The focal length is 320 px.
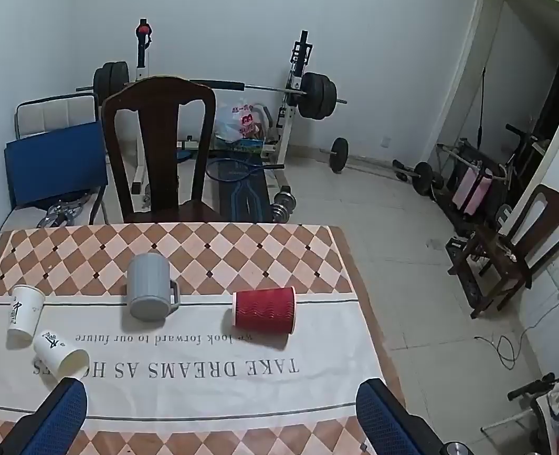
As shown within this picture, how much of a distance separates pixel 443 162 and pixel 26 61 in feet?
11.264

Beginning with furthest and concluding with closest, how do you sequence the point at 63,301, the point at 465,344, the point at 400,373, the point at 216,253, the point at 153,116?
the point at 465,344 → the point at 400,373 → the point at 153,116 → the point at 216,253 → the point at 63,301

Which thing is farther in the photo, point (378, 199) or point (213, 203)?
point (378, 199)

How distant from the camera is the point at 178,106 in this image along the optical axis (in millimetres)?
1110

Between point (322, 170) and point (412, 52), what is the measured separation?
1344 millimetres

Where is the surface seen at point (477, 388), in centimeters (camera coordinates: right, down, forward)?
(116.6, 80.1, 139.5)

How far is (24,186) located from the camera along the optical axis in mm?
1070

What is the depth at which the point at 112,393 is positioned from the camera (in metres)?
0.417

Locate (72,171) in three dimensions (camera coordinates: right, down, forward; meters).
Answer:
(-0.868, -0.283, 1.175)

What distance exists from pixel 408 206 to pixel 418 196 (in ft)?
1.023

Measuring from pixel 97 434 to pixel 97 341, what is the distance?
6.80 inches

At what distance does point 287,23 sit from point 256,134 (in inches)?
34.39

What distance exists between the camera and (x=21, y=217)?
105.2 centimetres

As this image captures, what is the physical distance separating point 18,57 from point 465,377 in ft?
8.923

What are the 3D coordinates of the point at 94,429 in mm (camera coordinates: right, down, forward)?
(-279, 305, 362)

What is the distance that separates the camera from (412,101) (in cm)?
256.2

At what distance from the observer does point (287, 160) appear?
266.8 cm

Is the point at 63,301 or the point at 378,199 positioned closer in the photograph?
the point at 63,301

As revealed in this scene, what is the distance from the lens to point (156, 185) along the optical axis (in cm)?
119.9

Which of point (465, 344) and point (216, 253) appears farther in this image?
point (465, 344)

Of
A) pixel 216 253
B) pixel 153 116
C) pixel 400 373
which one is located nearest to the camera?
pixel 216 253

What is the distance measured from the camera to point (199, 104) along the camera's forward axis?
7.317 feet

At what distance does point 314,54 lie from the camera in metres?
2.157
